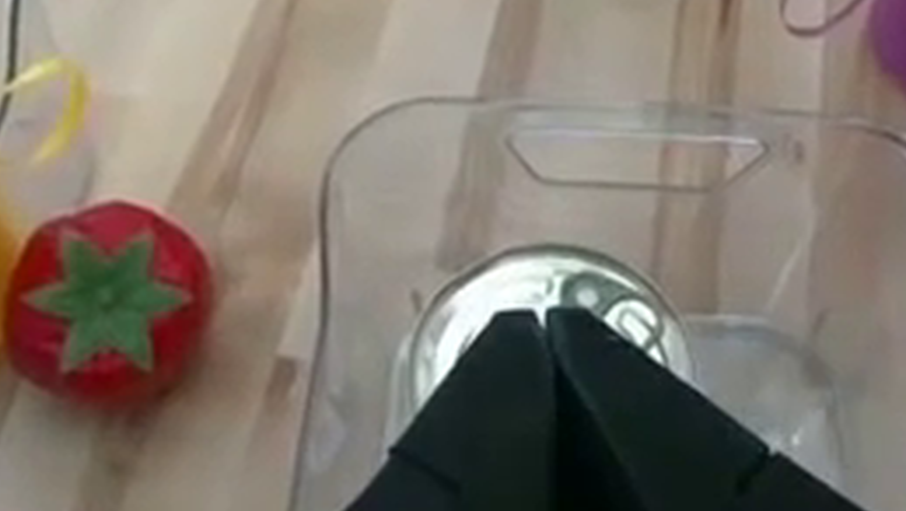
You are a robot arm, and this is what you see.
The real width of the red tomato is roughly 0.06 metres.
